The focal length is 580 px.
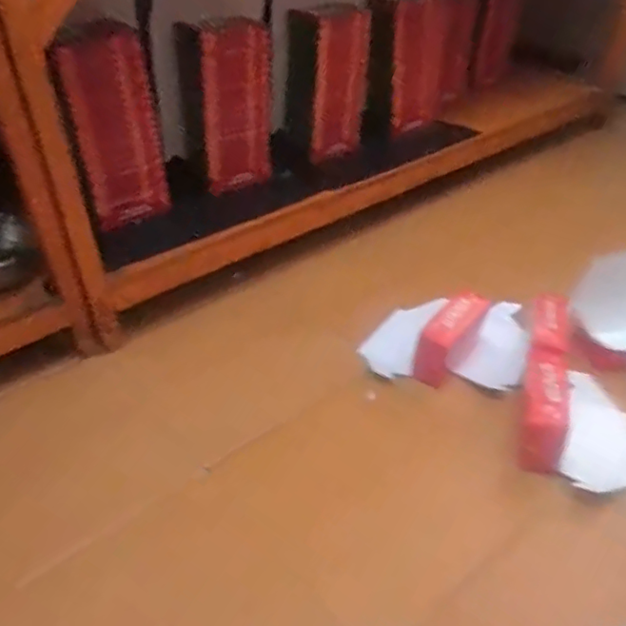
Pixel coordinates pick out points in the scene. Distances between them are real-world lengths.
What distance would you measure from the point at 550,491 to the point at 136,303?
82.8 centimetres

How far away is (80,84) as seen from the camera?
1104 mm

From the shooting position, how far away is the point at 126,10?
1141 mm

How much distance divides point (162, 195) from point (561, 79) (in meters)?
1.564

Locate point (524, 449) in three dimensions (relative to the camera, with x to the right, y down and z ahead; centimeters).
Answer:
(33.7, 21.7, 93.0)

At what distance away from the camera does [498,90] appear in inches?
78.91

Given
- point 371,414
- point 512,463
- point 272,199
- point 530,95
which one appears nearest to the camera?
point 512,463

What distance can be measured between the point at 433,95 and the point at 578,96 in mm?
711

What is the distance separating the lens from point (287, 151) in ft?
4.991

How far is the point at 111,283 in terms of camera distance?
44.89 inches

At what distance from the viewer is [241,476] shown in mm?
987

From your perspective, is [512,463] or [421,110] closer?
[512,463]

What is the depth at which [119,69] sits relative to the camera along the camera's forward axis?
1127mm

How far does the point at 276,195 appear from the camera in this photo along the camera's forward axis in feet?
5.101

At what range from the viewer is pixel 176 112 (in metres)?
1.402

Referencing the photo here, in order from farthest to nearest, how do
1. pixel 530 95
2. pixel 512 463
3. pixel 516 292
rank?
1. pixel 530 95
2. pixel 516 292
3. pixel 512 463

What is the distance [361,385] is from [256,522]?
30.8 cm

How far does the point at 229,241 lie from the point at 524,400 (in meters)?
0.706

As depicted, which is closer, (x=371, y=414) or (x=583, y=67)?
(x=371, y=414)

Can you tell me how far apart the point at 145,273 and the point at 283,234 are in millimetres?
364

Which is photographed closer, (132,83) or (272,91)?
(132,83)

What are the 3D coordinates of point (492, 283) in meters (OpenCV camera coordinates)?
(0.424, -0.069, 1.381)

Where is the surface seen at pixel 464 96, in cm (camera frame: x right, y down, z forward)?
(50.8, -72.4, 195.6)
